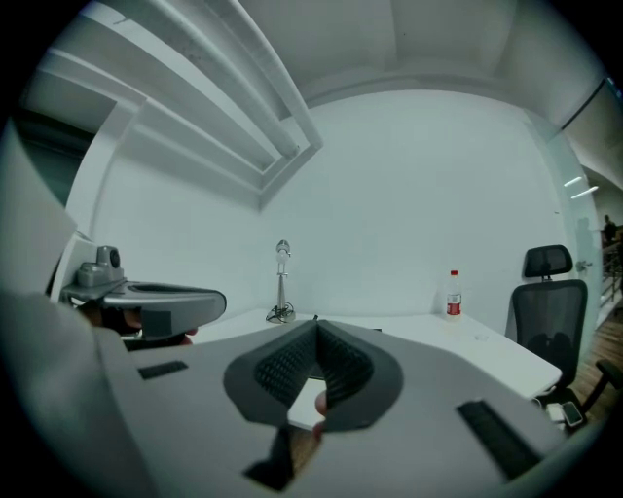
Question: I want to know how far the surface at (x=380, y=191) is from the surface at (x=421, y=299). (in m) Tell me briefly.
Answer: Just about 0.617 metres.

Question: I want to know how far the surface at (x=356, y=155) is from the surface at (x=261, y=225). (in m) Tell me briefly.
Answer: Just about 0.810 metres.

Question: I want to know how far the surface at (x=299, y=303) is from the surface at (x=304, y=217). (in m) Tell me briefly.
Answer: Just about 0.538 metres.

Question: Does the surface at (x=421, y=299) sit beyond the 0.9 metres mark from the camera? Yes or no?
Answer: No

